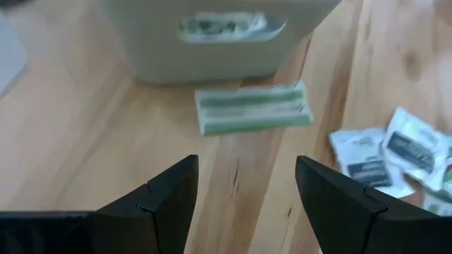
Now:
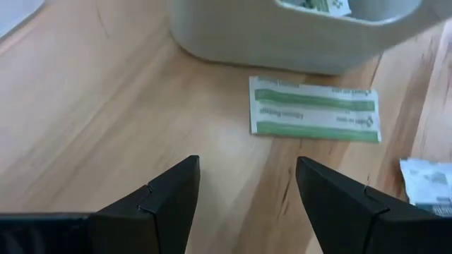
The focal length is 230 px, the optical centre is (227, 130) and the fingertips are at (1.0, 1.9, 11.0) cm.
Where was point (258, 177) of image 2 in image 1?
[211, 167]
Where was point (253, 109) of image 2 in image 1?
[200, 115]
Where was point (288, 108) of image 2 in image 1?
[230, 109]
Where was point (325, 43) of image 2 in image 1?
[241, 56]
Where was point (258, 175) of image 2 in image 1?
[211, 165]
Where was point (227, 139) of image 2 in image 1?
[182, 141]
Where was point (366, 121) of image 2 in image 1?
[297, 107]
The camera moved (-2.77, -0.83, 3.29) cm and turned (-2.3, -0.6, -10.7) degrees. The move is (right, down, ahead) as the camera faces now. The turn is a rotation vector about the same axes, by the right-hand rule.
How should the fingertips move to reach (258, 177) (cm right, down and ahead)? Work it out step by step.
In image 1: (211, 167)
Lens distortion: small
Corrected for the turn = (211, 167) rotated by (2.3, 0.6, 10.7) degrees = (208, 154)
Parallax in x = 208 - 258 = -50 px
Pixels from centre = 208 - 227 = -19 px
Depth = (focal length × move right - pixels from centre × move ahead) / parallax = (230 × (-2.77) - (-19) × 3.29) / (-50) = (-637.1 - (-62.51)) / (-50) = -574.59 / (-50) = 11.5 cm
Right of the camera = (x - centre x) × depth / focal length = (258 - 227) × 11.5 / 230 = 1.6 cm
Down from the camera = (y - centre y) × depth / focal length = (177 - 130) × 11.5 / 230 = 2.4 cm
Offset = (right, down, depth) - fingertips = (1.6, 2.4, 11.5) - (1.0, 1.9, 11.0) = (0.6, 0.5, 0.5) cm
Between the fingers? yes
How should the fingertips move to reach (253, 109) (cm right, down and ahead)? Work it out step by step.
In image 1: (200, 115)
Lens distortion: small
Corrected for the turn = (200, 115) rotated by (2.3, 0.6, 10.7) degrees = (206, 101)
Parallax in x = 206 - 253 = -47 px
Pixels from centre = 206 - 227 = -21 px
Depth = (focal length × move right - pixels from centre × move ahead) / parallax = (230 × (-2.77) - (-21) × 3.29) / (-47) = (-637.1 - (-69.09)) / (-47) = -568.01 / (-47) = 12.1 cm
Right of the camera = (x - centre x) × depth / focal length = (253 - 227) × 12.1 / 230 = 1.4 cm
Down from the camera = (y - centre y) × depth / focal length = (109 - 130) × 12.1 / 230 = -1.1 cm
Offset = (right, down, depth) - fingertips = (1.4, -1.1, 12.1) - (1.0, 1.9, 11.0) = (0.4, -3.0, 1.1) cm
Between the fingers? no
